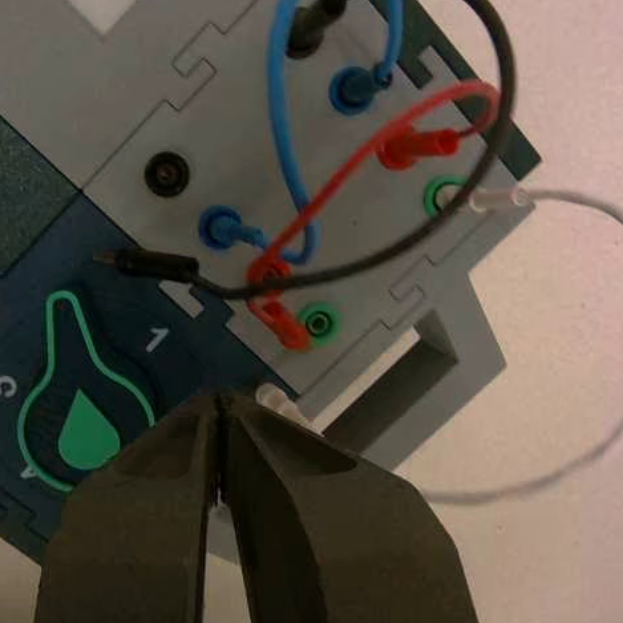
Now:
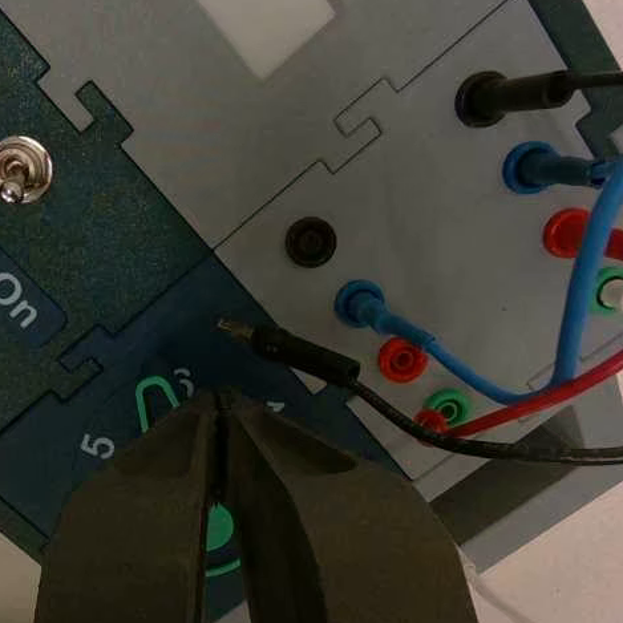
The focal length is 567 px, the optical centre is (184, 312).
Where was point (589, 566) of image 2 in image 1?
[523, 498]
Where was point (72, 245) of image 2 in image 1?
out of view
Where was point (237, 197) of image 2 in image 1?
[96, 139]
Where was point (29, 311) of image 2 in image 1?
out of view
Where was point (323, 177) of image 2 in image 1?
[170, 115]
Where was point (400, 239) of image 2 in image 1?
[248, 166]
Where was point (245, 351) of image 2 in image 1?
[124, 282]
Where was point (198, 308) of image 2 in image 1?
[76, 245]
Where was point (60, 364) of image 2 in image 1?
out of view
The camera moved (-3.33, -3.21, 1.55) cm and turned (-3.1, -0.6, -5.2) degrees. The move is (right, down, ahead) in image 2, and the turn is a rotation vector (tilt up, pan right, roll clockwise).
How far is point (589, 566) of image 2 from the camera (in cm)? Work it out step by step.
Match in image 1: (523, 498)
Lens distortion: small
Without the rotation = (523, 498) rotated by (3.1, 0.6, 5.2) degrees = (508, 495)
Disparity in x = 508 - 589 = -81 px
Pixels from centre = 508 - 184 = 324 px
Depth = (focal length * move right - pixels from centre * move ahead) / disparity = (567 * (-3.33) - 324 * 1.55) / (-81) = (-1888.11 - 502.2) / (-81) = -2390.31 / (-81) = 29.5 cm
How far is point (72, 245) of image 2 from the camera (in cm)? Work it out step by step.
Match in image 1: out of view, so can't triangulate
Depth by eye ~ 15.3 cm
